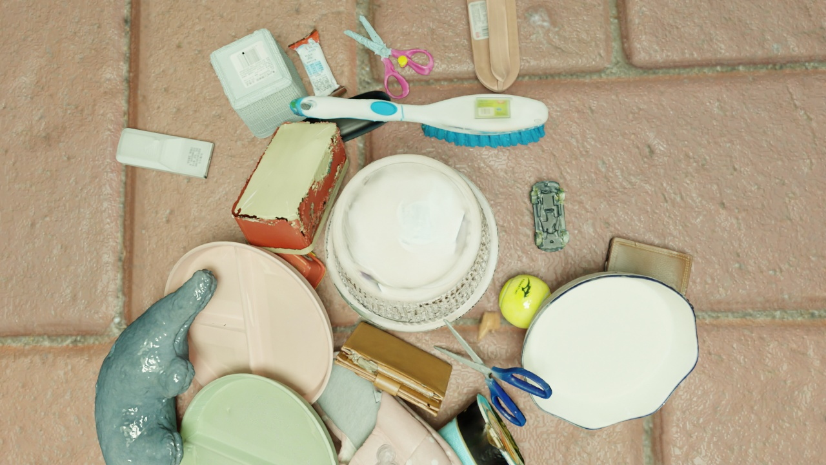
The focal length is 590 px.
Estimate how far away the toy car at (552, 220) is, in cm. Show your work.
Edge pixels: (545, 180), (553, 251)
Actual size across the view ≈ 9.1 cm
Size in pixels = √((553 - 545)² + (251 - 180)²) = 71 px
Depth = focal length × actual size / size in pixels = 590 × 9.1 / 71 = 75.6 cm
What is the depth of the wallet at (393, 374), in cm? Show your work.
Edge pixels: (344, 342), (445, 392)
Actual size across the view ≈ 13.4 cm
Size in pixels = √((445 - 344)² + (392 - 342)²) = 113 px
Depth = focal length × actual size / size in pixels = 590 × 13.4 / 113 = 70.0 cm
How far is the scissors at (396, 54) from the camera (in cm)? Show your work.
Edge pixels: (344, 30), (407, 95)
Actual size across the view ≈ 12.1 cm
Size in pixels = √((407 - 344)² + (95 - 30)²) = 91 px
Depth = focal length × actual size / size in pixels = 590 × 12.1 / 91 = 78.5 cm
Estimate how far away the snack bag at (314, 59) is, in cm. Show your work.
Edge pixels: (309, 33), (343, 97)
Actual size across the view ≈ 9.5 cm
Size in pixels = √((343 - 309)² + (97 - 33)²) = 72 px
Depth = focal length × actual size / size in pixels = 590 × 9.5 / 72 = 77.8 cm
